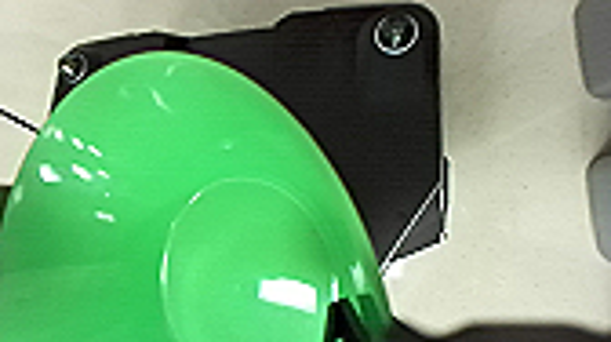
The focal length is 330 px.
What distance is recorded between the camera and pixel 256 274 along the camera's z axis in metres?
0.17

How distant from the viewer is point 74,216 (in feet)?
0.59

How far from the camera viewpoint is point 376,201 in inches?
15.45

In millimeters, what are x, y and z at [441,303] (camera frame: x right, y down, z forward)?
(269, 261, 643)

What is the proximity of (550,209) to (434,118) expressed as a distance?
39.2 centimetres

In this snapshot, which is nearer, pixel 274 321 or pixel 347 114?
pixel 274 321

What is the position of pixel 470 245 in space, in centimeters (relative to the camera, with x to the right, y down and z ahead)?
(32.2, 14.5, 63.6)

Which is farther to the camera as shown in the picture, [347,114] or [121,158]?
[347,114]

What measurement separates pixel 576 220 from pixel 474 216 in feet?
0.56

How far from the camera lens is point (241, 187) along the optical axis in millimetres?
178

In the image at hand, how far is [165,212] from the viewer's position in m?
0.19

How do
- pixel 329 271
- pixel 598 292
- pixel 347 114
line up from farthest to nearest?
pixel 598 292 > pixel 347 114 > pixel 329 271

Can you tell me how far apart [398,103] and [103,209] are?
1.117 feet

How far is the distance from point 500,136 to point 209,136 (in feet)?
2.08

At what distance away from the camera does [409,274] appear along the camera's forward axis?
66.2 cm

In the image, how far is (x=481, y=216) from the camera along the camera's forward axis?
2.081 feet

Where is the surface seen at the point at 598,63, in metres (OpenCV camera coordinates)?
(0.511, -0.187, 0.571)

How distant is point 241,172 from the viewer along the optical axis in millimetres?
176

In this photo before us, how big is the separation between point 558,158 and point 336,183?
0.67 m

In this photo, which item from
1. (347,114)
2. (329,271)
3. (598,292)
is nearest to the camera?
(329,271)

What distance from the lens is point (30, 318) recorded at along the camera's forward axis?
0.551 feet

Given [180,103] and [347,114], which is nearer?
[180,103]

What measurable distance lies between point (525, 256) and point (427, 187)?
0.39 metres
